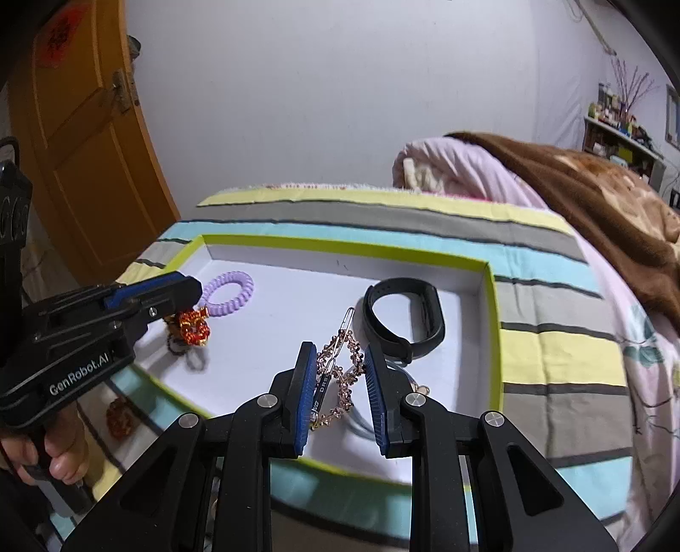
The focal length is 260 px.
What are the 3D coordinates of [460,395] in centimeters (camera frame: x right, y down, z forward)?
(7.3, 6.6, 13.4)

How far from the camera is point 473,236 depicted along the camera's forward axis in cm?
24.0

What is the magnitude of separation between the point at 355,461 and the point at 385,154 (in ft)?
4.24

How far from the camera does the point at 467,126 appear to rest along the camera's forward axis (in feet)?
3.52

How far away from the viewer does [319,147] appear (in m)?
1.10

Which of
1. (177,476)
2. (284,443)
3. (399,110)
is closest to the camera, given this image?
(177,476)

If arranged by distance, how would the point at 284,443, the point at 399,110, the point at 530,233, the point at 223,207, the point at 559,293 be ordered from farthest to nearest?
1. the point at 399,110
2. the point at 223,207
3. the point at 530,233
4. the point at 559,293
5. the point at 284,443

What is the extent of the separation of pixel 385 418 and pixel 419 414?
0.40 inches

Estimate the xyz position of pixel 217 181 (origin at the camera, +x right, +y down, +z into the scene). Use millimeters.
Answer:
(-601, -515, 1133)

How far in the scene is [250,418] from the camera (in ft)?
0.22

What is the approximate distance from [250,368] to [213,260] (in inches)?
6.12

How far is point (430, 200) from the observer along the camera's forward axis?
0.30 meters

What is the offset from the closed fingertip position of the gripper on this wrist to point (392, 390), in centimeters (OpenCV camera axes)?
(1.7, -0.1, -4.7)

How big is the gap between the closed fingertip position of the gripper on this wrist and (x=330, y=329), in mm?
54

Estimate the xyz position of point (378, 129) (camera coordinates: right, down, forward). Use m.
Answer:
(0.188, -0.732, 1.066)

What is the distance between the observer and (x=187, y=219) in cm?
36.9

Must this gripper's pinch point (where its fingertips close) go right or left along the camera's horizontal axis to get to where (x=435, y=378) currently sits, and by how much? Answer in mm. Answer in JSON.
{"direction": "right", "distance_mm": 59}

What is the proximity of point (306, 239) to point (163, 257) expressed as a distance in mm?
222

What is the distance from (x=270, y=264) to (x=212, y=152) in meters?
1.12

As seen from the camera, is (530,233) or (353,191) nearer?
(530,233)

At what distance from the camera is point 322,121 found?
1012 mm

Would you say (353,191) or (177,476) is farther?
(353,191)

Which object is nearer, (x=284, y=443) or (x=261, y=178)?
(x=284, y=443)

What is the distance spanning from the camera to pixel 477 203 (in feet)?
0.95

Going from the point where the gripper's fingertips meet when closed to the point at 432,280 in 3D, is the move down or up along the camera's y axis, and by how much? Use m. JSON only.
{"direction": "up", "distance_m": 0.040}

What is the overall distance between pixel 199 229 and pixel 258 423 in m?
0.34

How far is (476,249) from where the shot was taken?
22.7 cm
